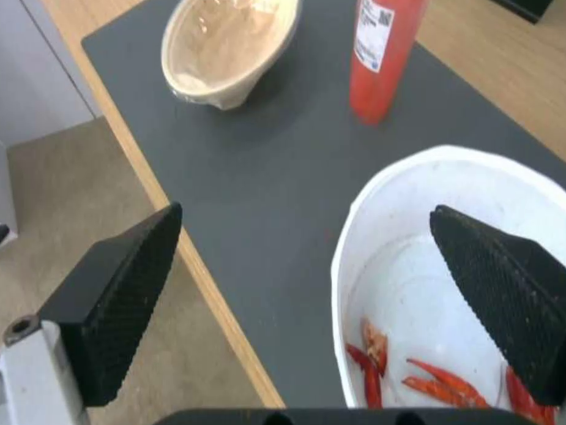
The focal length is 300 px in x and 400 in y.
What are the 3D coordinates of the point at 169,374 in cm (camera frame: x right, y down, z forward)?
(-39.7, 42.3, 102.8)

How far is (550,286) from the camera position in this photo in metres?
0.07

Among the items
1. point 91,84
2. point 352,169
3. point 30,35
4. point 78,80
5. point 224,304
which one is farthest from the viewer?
point 78,80

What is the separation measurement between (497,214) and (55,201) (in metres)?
1.55

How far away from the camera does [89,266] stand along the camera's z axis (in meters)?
0.08

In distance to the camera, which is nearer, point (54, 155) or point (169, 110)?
point (169, 110)

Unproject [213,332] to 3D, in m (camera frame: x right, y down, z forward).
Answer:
(-0.252, 0.329, 1.080)

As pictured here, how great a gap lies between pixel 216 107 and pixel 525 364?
0.40 meters

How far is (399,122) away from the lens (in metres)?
0.40

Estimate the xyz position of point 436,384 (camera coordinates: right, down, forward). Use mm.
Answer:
(137, 115, 264)

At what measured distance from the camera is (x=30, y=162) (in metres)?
1.34

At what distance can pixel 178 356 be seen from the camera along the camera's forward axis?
3.441 ft

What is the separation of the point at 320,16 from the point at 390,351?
0.39 metres

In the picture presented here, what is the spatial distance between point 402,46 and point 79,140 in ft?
5.04

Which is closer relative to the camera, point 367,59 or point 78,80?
point 367,59

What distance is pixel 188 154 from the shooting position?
0.39 m

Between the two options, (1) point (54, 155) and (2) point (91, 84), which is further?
(1) point (54, 155)

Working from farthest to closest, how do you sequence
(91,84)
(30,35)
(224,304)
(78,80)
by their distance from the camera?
(78,80) → (30,35) → (91,84) → (224,304)

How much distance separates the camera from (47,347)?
0.06m

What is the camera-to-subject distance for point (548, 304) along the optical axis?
0.230 feet

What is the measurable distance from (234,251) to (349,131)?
19.2cm

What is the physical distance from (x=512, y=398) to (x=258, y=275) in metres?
0.25

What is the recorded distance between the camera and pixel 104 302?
0.07m
